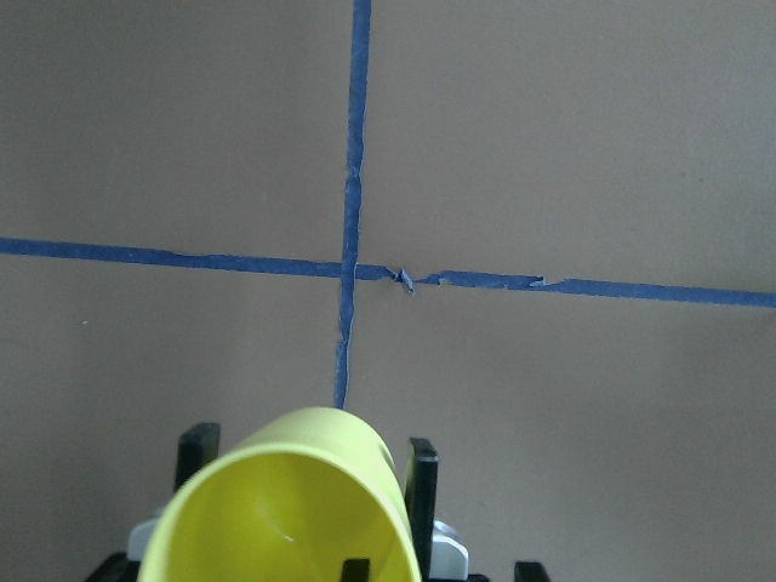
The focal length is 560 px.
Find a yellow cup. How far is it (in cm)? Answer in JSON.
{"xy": [303, 500], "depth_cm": 20.2}
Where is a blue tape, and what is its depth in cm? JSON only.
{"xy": [354, 157], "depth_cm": 33.6}
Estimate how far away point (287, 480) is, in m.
0.197
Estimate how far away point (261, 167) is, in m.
0.336
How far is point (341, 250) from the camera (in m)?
0.350
